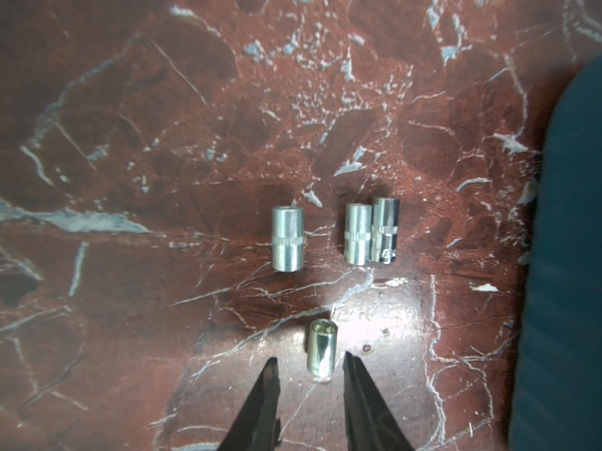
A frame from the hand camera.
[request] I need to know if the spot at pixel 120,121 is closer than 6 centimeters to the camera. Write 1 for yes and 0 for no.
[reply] 0
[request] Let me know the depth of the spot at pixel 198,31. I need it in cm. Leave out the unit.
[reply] 9.5
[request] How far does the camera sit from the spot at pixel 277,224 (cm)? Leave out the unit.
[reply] 9.8
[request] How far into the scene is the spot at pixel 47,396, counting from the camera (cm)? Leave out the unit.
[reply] 11.1
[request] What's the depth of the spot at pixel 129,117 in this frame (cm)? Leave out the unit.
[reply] 9.7
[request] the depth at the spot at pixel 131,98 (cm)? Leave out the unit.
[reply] 9.6
